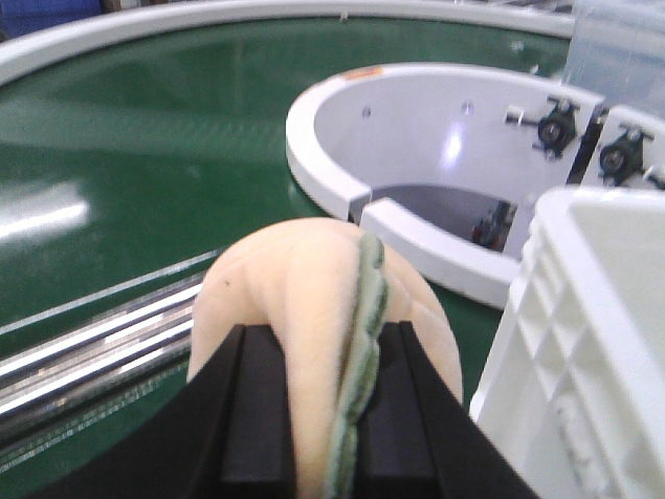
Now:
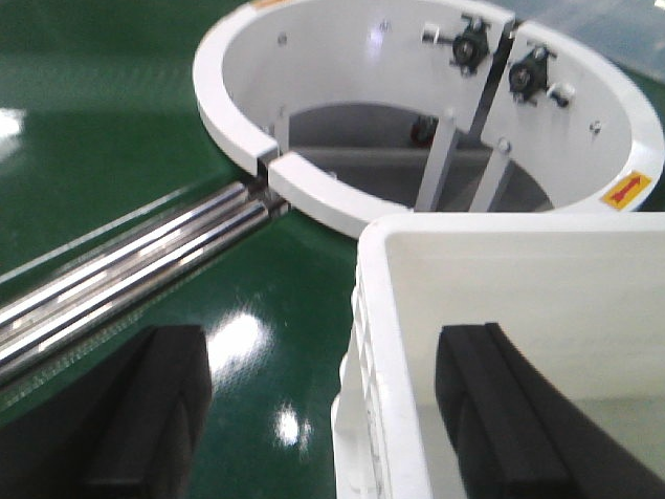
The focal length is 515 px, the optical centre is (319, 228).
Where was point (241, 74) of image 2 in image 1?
[326, 139]
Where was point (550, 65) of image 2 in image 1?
[645, 148]
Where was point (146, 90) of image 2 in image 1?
[237, 143]
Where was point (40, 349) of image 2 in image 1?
[112, 372]
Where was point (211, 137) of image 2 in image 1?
[299, 185]
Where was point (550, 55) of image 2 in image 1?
[646, 137]
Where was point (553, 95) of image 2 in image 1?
[651, 178]
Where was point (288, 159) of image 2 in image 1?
[382, 204]
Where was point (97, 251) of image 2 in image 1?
[180, 284]
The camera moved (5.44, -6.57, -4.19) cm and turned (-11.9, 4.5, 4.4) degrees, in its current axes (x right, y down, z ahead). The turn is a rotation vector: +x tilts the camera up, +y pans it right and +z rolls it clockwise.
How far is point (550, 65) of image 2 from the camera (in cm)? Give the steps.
Match in image 1: (645, 148)
Lens distortion: small
Without the rotation = (645, 148) rotated by (11.9, -4.5, -4.4) degrees = (597, 15)
Disparity in y = 15 − 65 = -50 px
Pixels from centre = 15 − 228 = -213 px
Depth = (focal length × move down − pixels from centre × move ahead) / disparity = (515 × (-6.57) − (-213) × (-4.19)) / (-50) = (-3383.55 − 892.47) / (-50) = -4276.02 / (-50) = 85.5 cm
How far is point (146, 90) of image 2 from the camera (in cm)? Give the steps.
Match in image 1: (237, 143)
Lens distortion: small
Without the rotation = (237, 143) rotated by (11.9, -4.5, -4.4) degrees = (178, 34)
Disparity in y = 34 − 90 = -56 px
Pixels from centre = 34 − 228 = -194 px
Depth = (focal length × move down − pixels from centre × move ahead) / disparity = (515 × (-6.57) − (-194) × (-4.19)) / (-56) = (-3383.55 − 812.86) / (-56) = -4196.41 / (-56) = 74.9 cm
